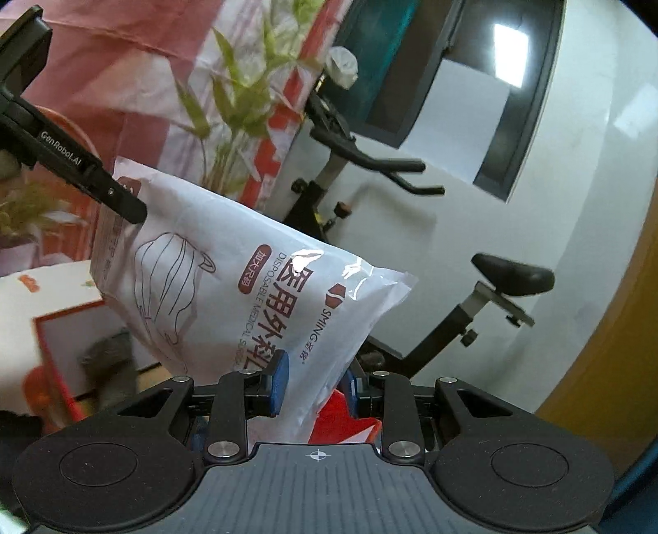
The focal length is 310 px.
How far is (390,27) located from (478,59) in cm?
50.4

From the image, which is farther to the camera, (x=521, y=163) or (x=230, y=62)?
(x=521, y=163)

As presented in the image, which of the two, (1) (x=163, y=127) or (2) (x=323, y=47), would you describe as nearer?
(1) (x=163, y=127)

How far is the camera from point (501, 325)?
94.2 cm

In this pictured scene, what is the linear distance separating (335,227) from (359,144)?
1.181 ft

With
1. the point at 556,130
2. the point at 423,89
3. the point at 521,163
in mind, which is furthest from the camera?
the point at 423,89

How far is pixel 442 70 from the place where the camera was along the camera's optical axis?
996mm

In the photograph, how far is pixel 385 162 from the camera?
0.600 meters

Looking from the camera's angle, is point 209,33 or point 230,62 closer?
point 209,33

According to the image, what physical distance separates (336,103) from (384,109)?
22.0 cm

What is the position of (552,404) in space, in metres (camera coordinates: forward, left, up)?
(0.412, -0.440, -0.220)

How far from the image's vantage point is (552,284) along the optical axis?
1.883ft

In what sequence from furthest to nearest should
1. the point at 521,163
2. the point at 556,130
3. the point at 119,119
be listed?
the point at 521,163, the point at 556,130, the point at 119,119

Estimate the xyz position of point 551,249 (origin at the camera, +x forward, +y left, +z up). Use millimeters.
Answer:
(815, -800, 126)

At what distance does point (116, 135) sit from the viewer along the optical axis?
1.376 ft

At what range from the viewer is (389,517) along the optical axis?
0.041 m

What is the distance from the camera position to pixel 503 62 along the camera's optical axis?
84.8cm

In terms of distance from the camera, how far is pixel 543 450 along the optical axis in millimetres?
49

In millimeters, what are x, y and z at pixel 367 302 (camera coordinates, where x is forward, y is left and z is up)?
(132, -22, -7)

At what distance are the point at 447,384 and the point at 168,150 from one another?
644 millimetres

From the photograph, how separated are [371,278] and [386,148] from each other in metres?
1.129

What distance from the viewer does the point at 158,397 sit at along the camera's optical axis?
0.083 m

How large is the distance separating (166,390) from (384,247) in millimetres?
1085
